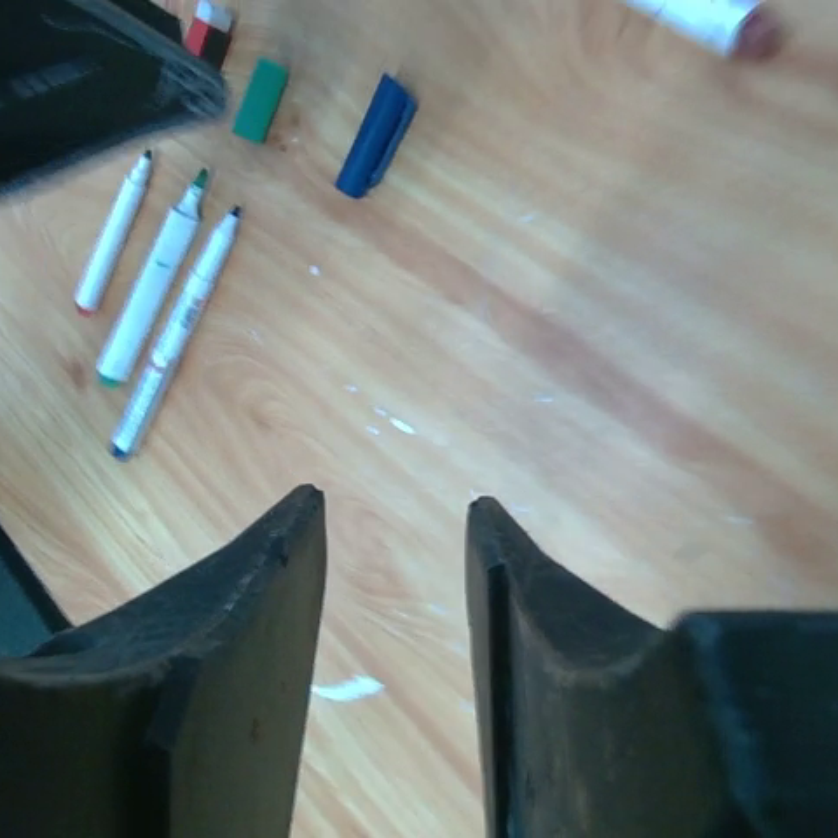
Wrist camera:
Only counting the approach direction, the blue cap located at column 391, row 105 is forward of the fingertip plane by 15.9 cm.
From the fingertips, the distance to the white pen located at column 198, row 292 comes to 19.9 cm.
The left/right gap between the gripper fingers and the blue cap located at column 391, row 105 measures 0.5 cm left.
